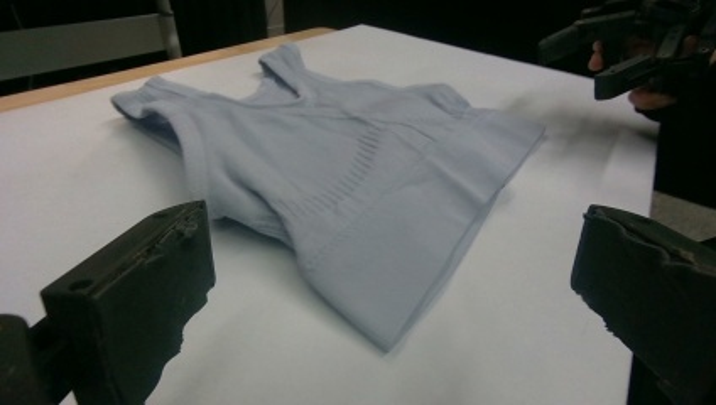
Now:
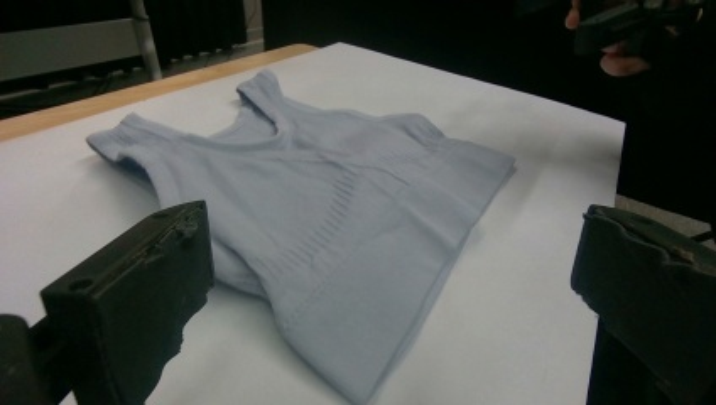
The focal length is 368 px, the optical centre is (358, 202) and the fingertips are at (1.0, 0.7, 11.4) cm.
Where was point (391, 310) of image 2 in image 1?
[418, 258]
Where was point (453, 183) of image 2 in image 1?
[481, 145]
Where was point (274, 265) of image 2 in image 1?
[297, 208]
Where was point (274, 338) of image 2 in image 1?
[296, 279]
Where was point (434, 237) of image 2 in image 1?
[463, 192]
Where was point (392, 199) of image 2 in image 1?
[419, 154]
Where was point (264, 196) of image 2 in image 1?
[287, 147]
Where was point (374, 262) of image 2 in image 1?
[400, 211]
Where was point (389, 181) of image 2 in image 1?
[415, 136]
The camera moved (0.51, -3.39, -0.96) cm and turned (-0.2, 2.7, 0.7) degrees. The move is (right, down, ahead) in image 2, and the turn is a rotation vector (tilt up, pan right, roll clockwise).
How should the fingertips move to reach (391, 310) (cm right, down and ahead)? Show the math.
In image 1: (418, 258)
Lens distortion: small
With the camera's turn undone = (418, 258) rotated by (0.2, -2.7, -0.7) degrees = (401, 256)
Disparity in y = 256 - 310 = -54 px
Pixels from centre = 256 - 202 = 54 px
Depth = (focal length · move down - pixels from centre · move ahead) / disparity = (368 · (-3.39) - 54 · (-0.96)) / (-54) = (-1247.52 - (-51.84)) / (-54) = -1195.68 / (-54) = 22.1 cm
Right of the camera = (x - centre x) · depth / focal length = (391 - 358) · 22.1 / 368 = 2.0 cm
Down from the camera = (y - centre y) · depth / focal length = (310 - 202) · 22.1 / 368 = 6.5 cm
Offset = (right, down, depth) - fingertips = (2.0, 6.5, 22.1) - (1.0, 0.7, 11.4) = (1.0, 5.8, 10.7) cm
If I closed now, would that point be between the fingertips? no
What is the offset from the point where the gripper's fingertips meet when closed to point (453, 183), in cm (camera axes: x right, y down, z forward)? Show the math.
In image 1: (481, 145)
Lens distortion: small
With the camera's turn undone = (481, 145) rotated by (0.2, -2.7, -0.7) degrees = (461, 143)
Disparity in y = 143 - 183 = -40 px
Pixels from centre = 143 - 202 = -59 px
Depth = (focal length · move down - pixels from centre · move ahead) / disparity = (368 · (-3.39) - (-59) · (-0.96)) / (-40) = (-1247.52 - 56.64) / (-40) = -1304.16 / (-40) = 32.6 cm
Right of the camera = (x - centre x) · depth / focal length = (453 - 358) · 32.6 / 368 = 8.4 cm
Down from the camera = (y - centre y) · depth / focal length = (183 - 202) · 32.6 / 368 = -1.7 cm
Offset = (right, down, depth) - fingertips = (8.4, -1.7, 32.6) - (1.0, 0.7, 11.4) = (7.4, -2.4, 21.2) cm
If I closed now, would that point be between the fingertips? no
